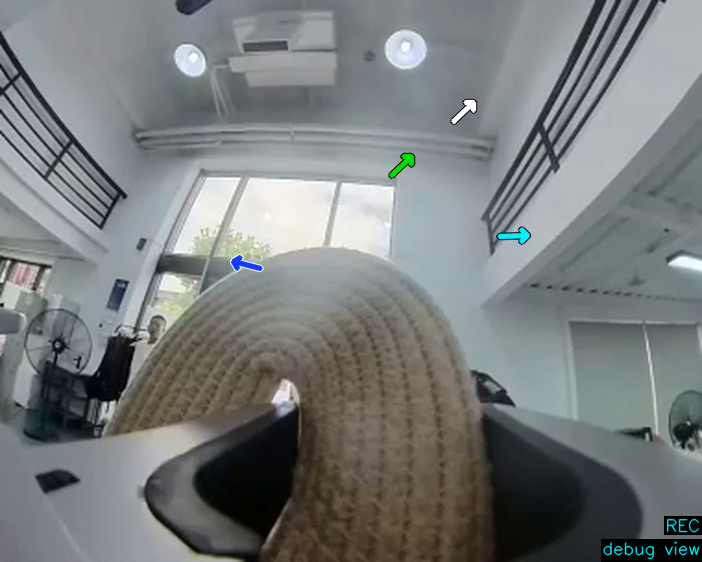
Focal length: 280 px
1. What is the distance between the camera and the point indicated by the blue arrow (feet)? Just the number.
12.5
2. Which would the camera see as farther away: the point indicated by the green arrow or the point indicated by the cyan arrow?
point indicated by the green arrow
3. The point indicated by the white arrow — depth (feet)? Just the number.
12.6
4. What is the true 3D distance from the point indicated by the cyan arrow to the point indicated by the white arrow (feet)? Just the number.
10.3
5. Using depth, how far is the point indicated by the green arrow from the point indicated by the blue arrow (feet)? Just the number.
10.1
